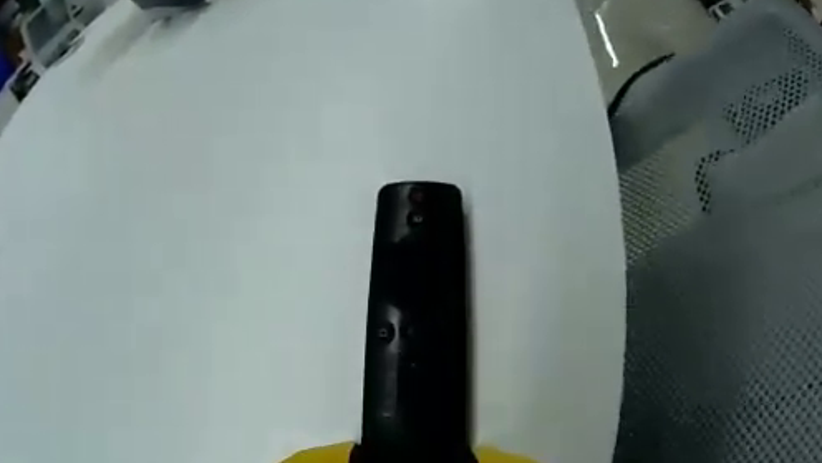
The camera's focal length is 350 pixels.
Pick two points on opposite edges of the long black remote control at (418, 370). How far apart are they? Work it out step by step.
Physical size ≈ 3.6 cm
Edges: (365, 370), (468, 370)
Apparent size = 468 − 365 = 103 px
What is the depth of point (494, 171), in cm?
17.4
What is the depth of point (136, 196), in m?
0.178
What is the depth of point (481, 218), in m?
0.164
